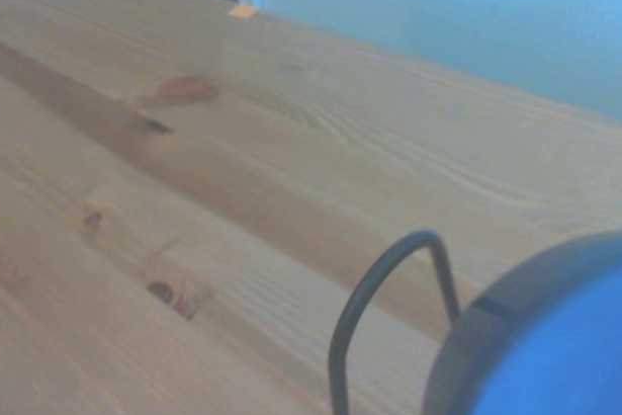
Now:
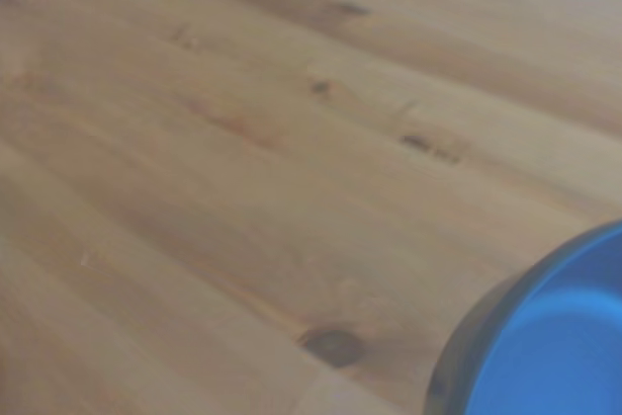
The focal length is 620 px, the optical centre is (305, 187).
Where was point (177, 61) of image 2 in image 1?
out of view
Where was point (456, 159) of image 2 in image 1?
[196, 311]
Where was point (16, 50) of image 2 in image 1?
out of view
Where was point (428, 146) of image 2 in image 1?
[173, 293]
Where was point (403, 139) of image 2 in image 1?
[152, 283]
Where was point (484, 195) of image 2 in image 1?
[210, 358]
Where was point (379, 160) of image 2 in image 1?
[120, 307]
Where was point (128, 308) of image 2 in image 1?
out of view
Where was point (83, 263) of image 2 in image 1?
out of view
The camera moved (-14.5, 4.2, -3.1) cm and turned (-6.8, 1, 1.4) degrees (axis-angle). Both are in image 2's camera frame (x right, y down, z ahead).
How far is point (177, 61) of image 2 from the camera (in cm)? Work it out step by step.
Match in image 1: out of view, so can't triangulate
Depth: about 44.9 cm
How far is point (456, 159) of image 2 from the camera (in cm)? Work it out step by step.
Match in image 1: (196, 311)
Lens distortion: small
Without the rotation = (196, 311) rotated by (6.8, -1, -1.4) degrees = (189, 239)
Disparity in x = 189 - 456 = -267 px
Pixels from centre = 189 - 305 = -116 px
Depth = (focal length * move right - pixels from centre * move ahead) / disparity = (620 * (-14.5) - (-116) * (-3.1)) / (-267) = (-8990 - 359.6) / (-267) = -9349.6 / (-267) = 35.0 cm
